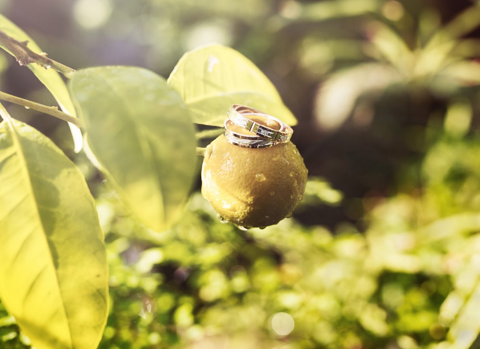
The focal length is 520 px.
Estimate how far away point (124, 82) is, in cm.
14.2
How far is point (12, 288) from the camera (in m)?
0.150
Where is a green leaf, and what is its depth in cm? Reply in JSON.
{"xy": [138, 138], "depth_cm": 13.3}
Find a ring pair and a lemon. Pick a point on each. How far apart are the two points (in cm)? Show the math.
Ring pair: pixel (254, 128), depth ≈ 16.3 cm
Lemon: pixel (253, 181), depth ≈ 15.9 cm
Gap in the image plane ≈ 1.7 cm
Depth gap = 16.3 - 15.9 = 0.4 cm
Total distance = √(gap in the image plane² + depth gap²) = √(1.7² + 0.4²) = 1.7 cm
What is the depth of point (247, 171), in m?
0.159
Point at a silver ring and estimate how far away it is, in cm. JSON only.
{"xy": [258, 127], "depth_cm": 16.3}
